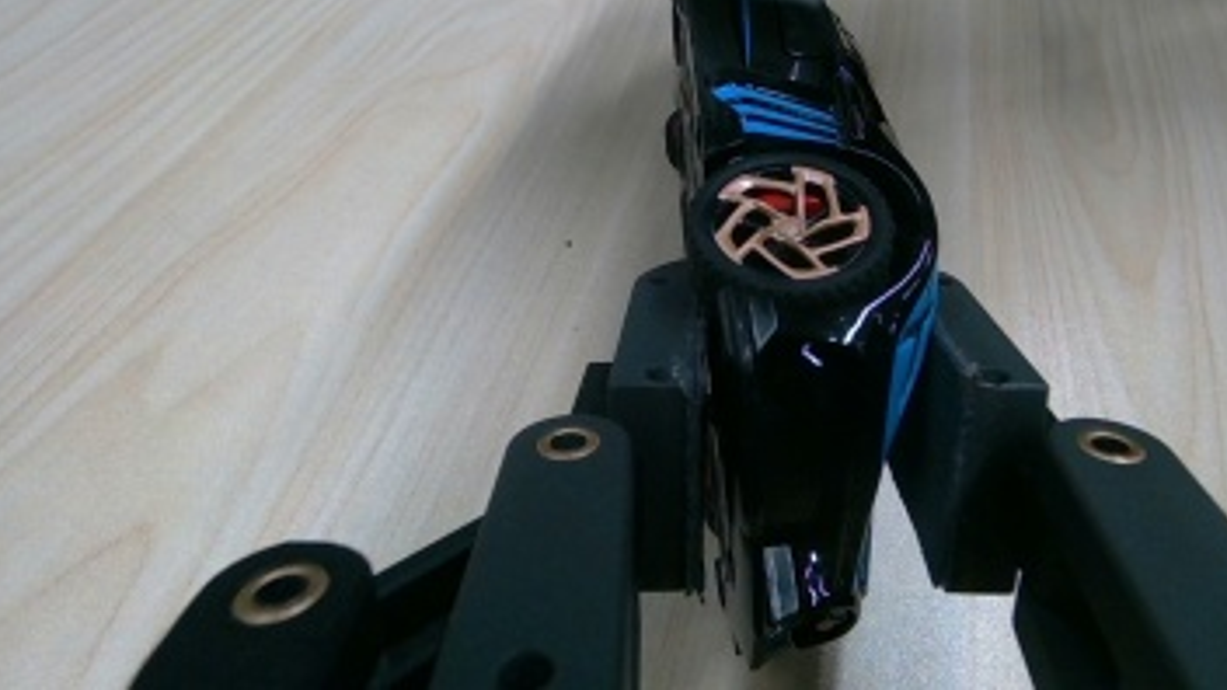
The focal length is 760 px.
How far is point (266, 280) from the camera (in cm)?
15.4
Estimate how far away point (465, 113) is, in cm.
19.3
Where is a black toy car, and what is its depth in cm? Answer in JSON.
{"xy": [810, 214], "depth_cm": 7.0}
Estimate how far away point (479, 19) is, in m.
0.22
